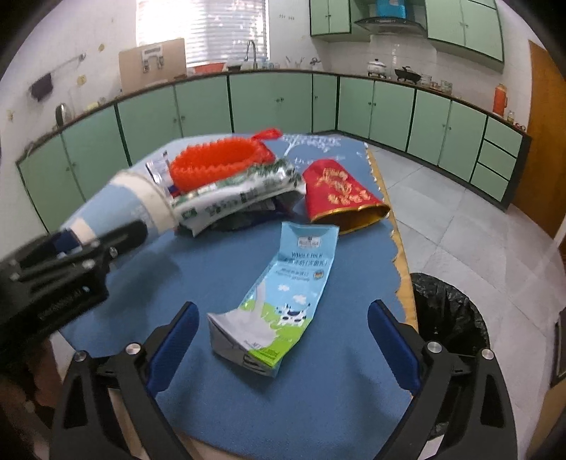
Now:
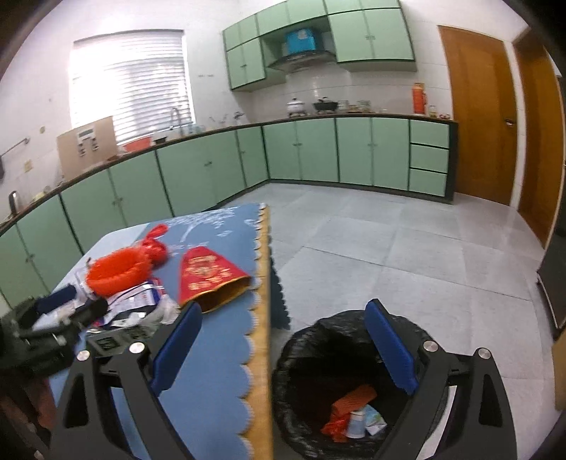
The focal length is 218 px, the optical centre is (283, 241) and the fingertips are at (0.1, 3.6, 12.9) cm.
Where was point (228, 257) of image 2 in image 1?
[357, 179]
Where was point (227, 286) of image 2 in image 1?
[368, 209]
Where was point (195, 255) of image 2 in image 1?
[328, 166]
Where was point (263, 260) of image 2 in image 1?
[384, 195]
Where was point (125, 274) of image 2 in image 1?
[234, 166]
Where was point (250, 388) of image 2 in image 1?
[405, 320]
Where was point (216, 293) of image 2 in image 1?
[355, 215]
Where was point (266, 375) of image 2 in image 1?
[414, 309]
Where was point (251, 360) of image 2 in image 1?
[401, 291]
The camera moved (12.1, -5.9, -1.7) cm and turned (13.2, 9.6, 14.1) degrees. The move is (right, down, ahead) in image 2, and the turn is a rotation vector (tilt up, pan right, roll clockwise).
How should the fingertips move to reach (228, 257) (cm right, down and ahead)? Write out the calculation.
In image 1: (357, 179)
Lens distortion: small
Without the rotation = (357, 179) rotated by (-13.2, -9.6, -14.1) degrees = (306, 221)
Disparity in x = 306 - 228 = 78 px
Pixels from centre = 306 - 283 = 23 px
Depth = (focal length * move right - pixels from centre * move ahead) / disparity = (218 * 12.1 - 23 * (-1.7)) / 78 = (2637.8 - (-39.1)) / 78 = 2676.9 / 78 = 34.3 cm
Right of the camera ~ -8.9 cm
Down from the camera ~ 2.5 cm
From the fingertips = (right, down, depth) - fingertips = (-8.9, 2.5, 34.3) - (0.1, 3.6, 12.9) = (-9.0, -1.1, 21.4) cm
Would the fingertips close on that exact spot? no
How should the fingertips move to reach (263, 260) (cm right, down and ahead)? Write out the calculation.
In image 1: (384, 195)
Lens distortion: too large to triangulate
Depth by eye ~ 35.2 cm
Right of the camera = (x - centre x) * depth / focal length = (263 - 283) * 35.2 / 218 = -3.2 cm
Down from the camera = (y - centre y) * depth / focal length = (260 - 241) * 35.2 / 218 = 3.1 cm
From the fingertips = (right, down, depth) - fingertips = (-3.2, 3.1, 35.2) - (0.1, 3.6, 12.9) = (-3.3, -0.5, 22.3) cm
Would the fingertips close on that exact spot? no
